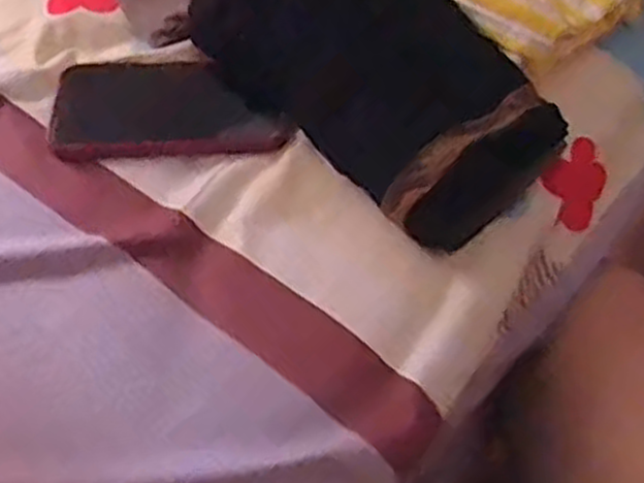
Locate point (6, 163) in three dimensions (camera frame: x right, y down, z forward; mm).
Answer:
(-211, -53, 547)

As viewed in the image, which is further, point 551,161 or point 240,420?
point 551,161

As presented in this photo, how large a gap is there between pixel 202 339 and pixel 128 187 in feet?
0.392

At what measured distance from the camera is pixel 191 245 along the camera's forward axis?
51.7 centimetres

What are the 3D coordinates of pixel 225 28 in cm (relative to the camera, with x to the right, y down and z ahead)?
(-6.9, -15.4, 57.5)

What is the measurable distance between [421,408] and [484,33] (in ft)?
0.806

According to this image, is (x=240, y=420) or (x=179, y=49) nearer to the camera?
(x=240, y=420)

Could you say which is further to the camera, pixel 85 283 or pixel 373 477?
pixel 85 283

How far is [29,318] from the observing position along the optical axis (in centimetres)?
49.4

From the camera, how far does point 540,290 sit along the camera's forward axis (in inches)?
21.69

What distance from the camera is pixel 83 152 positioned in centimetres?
55.0

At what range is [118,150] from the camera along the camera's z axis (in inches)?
21.65

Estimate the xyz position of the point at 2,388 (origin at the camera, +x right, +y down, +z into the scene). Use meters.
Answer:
(-0.178, 0.080, 0.472)

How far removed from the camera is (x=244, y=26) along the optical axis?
22.52 inches

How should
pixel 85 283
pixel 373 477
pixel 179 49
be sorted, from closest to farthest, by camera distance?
pixel 373 477 < pixel 85 283 < pixel 179 49

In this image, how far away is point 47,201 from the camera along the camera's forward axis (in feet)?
1.750

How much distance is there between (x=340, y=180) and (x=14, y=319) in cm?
21.3

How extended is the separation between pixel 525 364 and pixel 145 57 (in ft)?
1.130

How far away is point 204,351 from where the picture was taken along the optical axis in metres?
0.488

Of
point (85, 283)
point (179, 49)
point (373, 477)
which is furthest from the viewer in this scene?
point (179, 49)

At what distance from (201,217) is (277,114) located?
0.091 m

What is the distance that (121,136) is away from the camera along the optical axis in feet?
1.814

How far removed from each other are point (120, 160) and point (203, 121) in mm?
62
